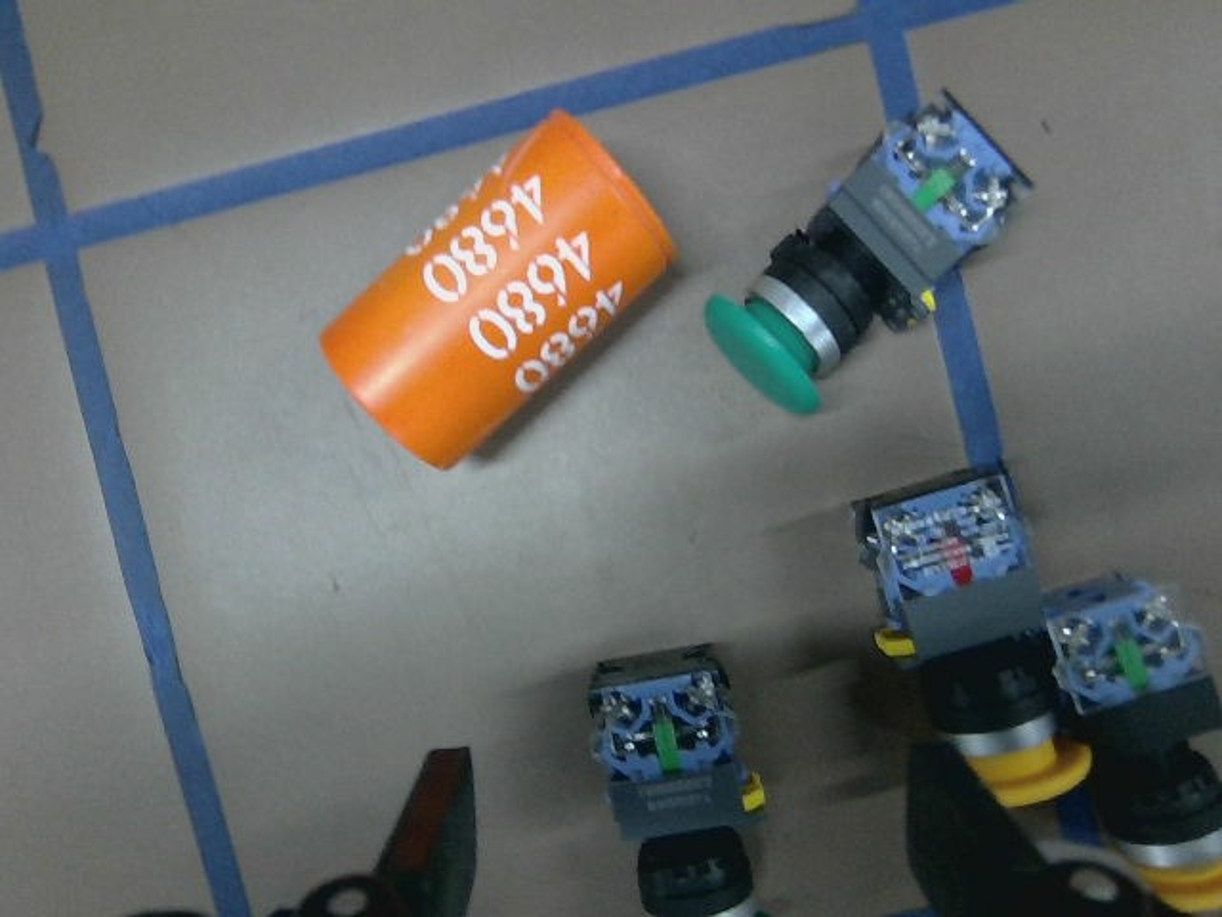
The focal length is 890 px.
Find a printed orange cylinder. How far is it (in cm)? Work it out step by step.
Location: (520, 276)
Opposite edges: (373, 414), (625, 174)
Apparent size = sqrt((625 - 373)^2 + (414 - 174)^2) = 348 px
Physical size ≈ 7.9 cm
Depth = focal length * physical size / apparent size = 890 * 7.9 / 348 = 20.2 cm
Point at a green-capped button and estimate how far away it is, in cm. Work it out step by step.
Location: (757, 339)
Opposite edges: (714, 296), (819, 401)
Apparent size = sqrt((819 - 714)^2 + (401 - 296)^2) = 148 px
Physical size ≈ 3.6 cm
Depth = focal length * physical size / apparent size = 890 * 3.6 / 148 = 21.6 cm
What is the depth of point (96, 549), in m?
0.254
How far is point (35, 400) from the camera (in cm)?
25.3
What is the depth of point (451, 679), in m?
0.251
